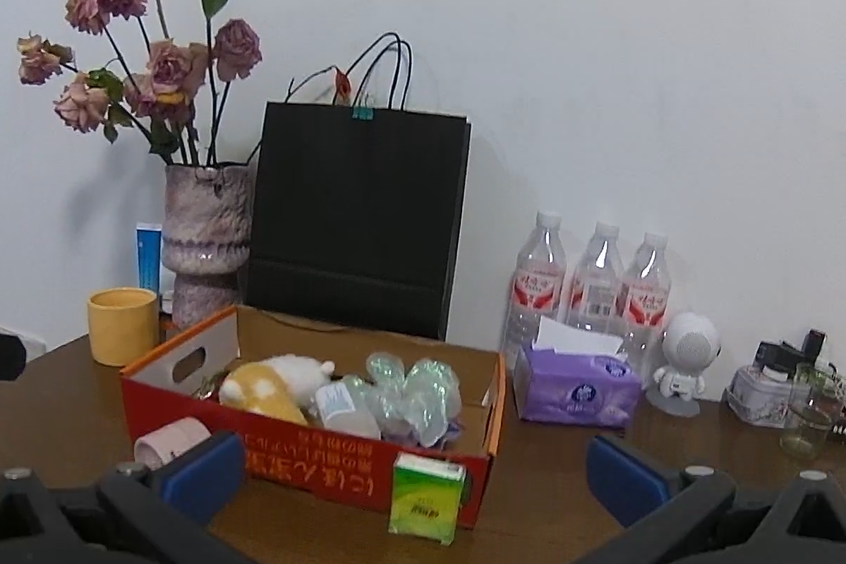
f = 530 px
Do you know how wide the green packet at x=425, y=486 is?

5.0 cm

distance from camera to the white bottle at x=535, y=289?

65.8 cm

